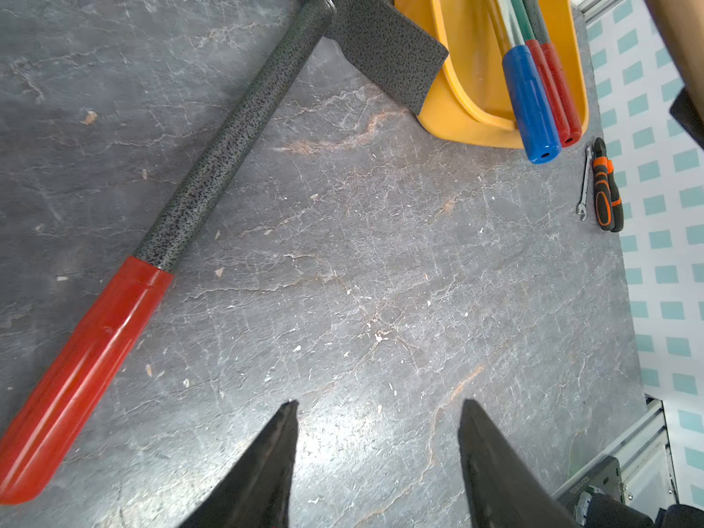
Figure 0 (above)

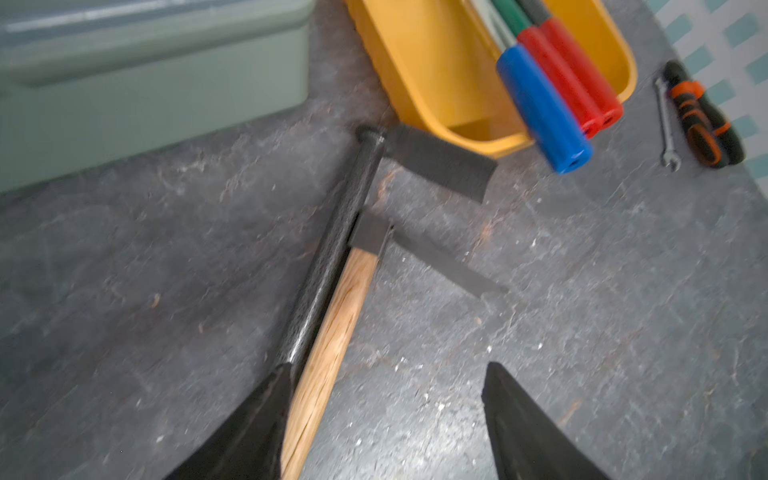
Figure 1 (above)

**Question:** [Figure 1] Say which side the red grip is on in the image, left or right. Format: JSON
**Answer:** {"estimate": "right"}

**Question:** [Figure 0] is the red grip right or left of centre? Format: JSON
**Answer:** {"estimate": "left"}

